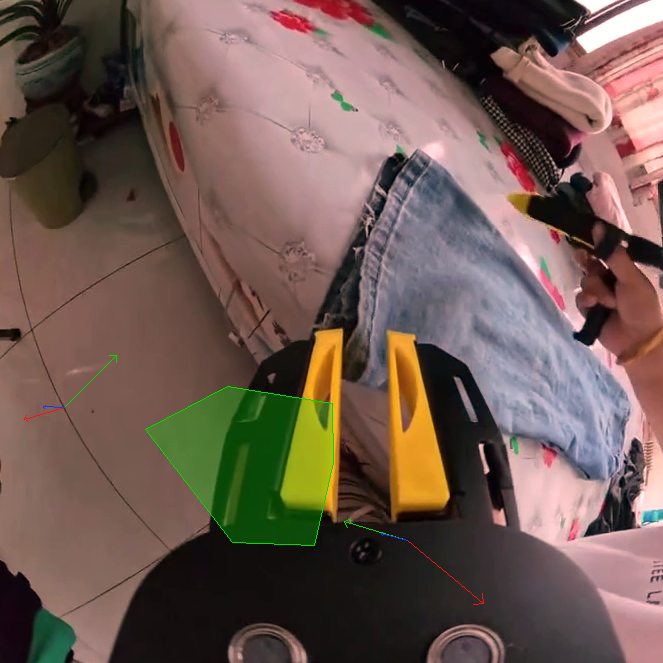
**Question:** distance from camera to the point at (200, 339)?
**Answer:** About 85.4 centimeters.

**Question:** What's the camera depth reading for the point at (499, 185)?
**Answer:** About 38.6 centimeters.

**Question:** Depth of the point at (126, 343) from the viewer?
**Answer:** About 75.3 centimeters.

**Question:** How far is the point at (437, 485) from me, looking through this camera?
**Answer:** About 6.1 centimeters.

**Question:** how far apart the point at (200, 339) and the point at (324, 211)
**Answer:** About 76.3 centimeters.

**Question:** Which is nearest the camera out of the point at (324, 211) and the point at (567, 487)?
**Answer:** The point at (324, 211).

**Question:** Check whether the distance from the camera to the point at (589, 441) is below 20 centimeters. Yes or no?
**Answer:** No.

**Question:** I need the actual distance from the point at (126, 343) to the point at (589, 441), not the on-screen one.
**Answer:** About 119.8 centimeters.

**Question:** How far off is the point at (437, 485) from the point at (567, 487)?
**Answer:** About 54.1 centimeters.

